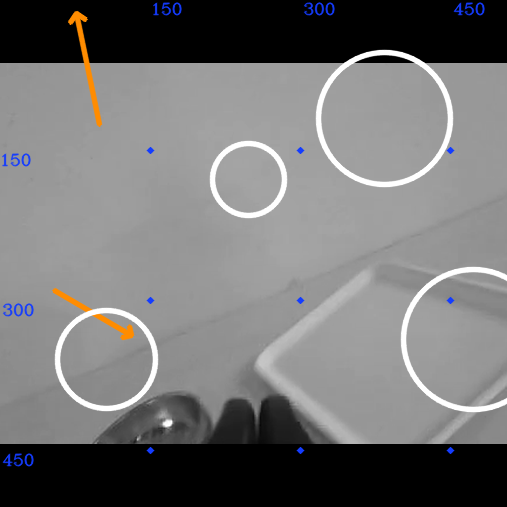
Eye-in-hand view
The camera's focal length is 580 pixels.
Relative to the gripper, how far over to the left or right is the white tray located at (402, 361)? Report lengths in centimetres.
12.8 right
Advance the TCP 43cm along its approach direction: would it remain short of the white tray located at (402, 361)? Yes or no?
no
